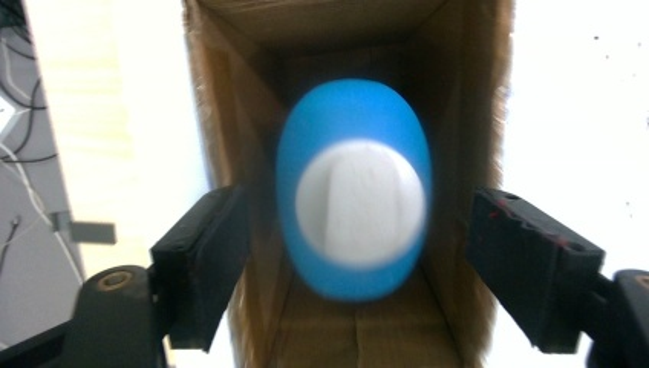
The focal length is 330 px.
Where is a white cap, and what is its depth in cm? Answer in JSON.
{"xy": [362, 197], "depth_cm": 9.7}
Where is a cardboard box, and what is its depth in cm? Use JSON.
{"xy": [256, 74], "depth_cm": 17.5}
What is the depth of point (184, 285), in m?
0.066
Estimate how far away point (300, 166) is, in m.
0.101
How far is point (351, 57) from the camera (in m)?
0.253
